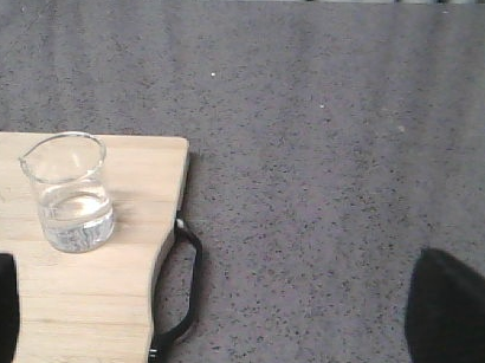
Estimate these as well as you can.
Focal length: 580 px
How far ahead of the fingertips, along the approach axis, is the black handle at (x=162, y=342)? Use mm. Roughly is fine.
152 mm

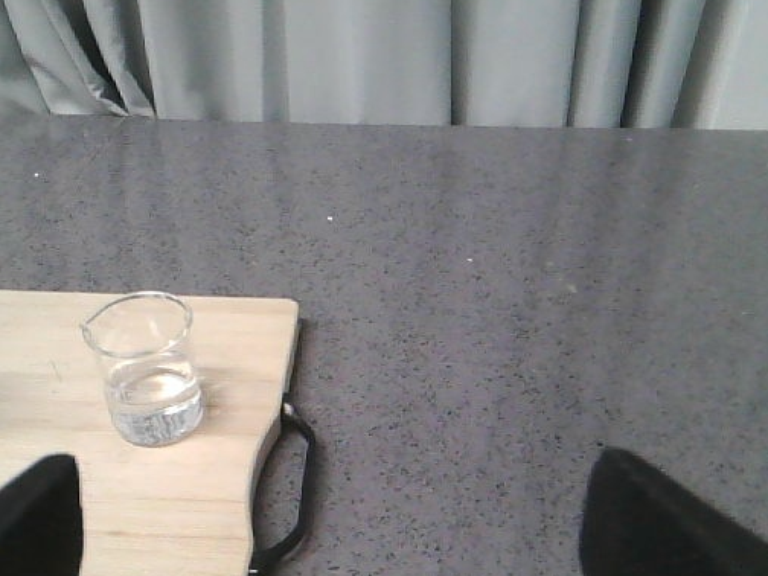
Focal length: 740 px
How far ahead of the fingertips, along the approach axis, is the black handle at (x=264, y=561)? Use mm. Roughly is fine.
154 mm

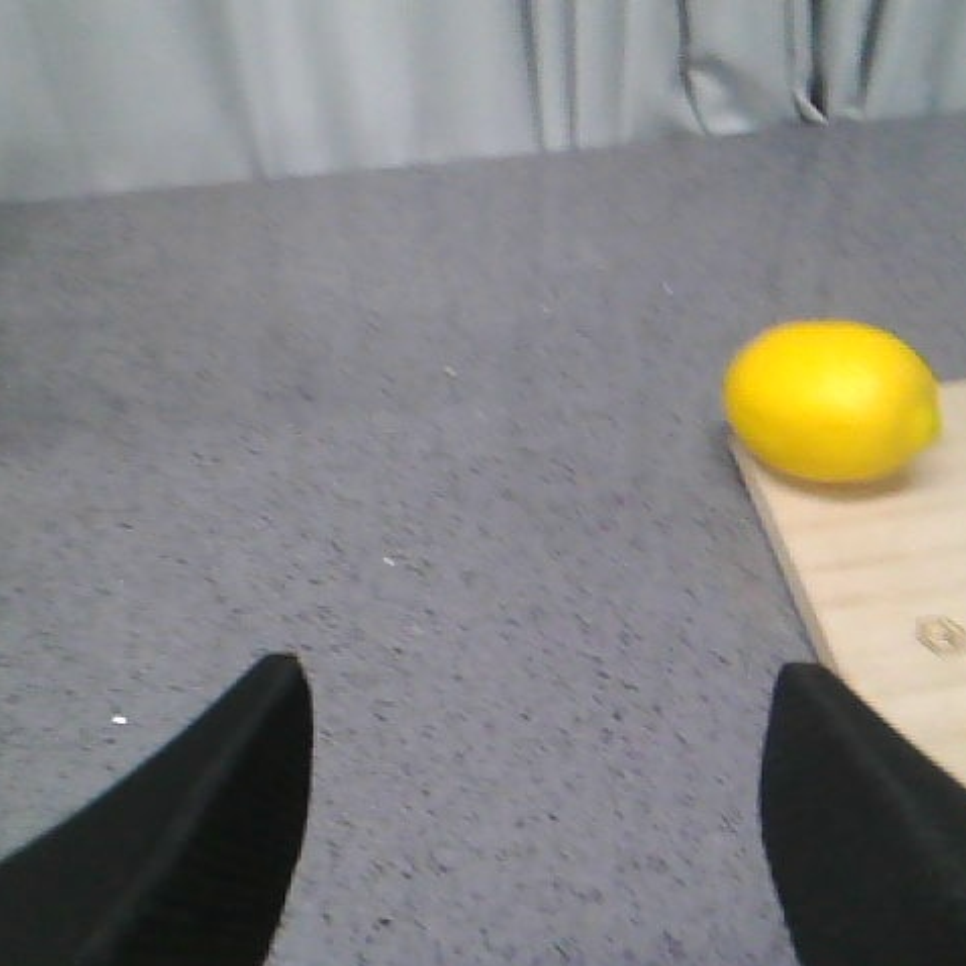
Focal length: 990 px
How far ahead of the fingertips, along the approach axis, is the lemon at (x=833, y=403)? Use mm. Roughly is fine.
262 mm

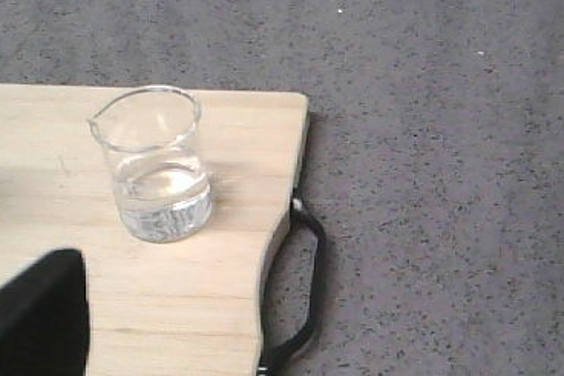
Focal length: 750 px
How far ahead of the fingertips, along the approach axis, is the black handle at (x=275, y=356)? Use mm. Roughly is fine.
154 mm

